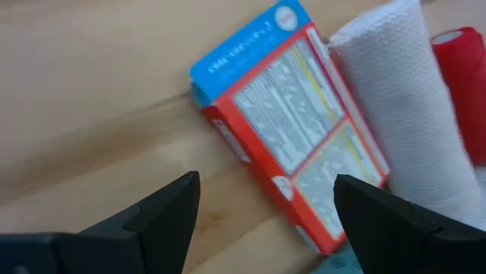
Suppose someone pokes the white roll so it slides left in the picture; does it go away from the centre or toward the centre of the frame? Toward the centre
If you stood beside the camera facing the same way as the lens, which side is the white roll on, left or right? Right
